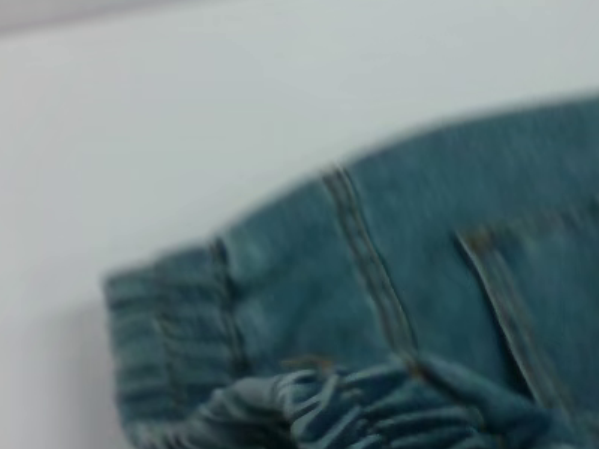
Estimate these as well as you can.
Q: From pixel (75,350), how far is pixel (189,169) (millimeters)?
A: My estimate is 88mm.
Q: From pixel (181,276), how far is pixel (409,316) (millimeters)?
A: My estimate is 77mm.
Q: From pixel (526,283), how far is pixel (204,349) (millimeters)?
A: My estimate is 113mm.
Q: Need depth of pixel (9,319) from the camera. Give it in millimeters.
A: Estimated at 319mm.
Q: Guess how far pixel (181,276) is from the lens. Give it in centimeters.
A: The camera is 30.3cm from pixel (181,276).
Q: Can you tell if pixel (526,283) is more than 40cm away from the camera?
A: No.
